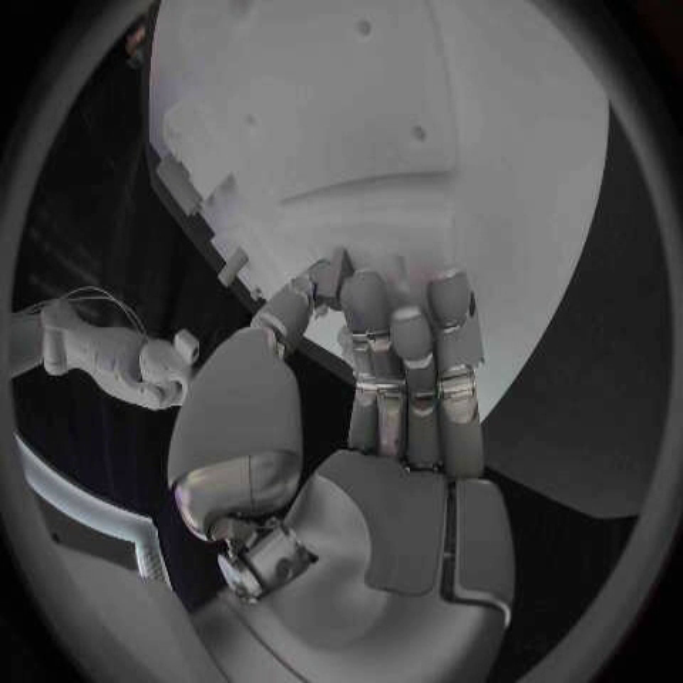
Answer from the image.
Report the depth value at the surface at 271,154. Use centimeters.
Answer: ~8.2 centimeters
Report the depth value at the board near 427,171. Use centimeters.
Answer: ~5.3 centimeters
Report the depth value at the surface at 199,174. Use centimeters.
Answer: ~12.1 centimeters
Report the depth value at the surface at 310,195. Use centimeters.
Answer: ~10.1 centimeters
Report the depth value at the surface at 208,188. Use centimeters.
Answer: ~12.2 centimeters
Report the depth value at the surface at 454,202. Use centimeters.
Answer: ~6.2 centimeters
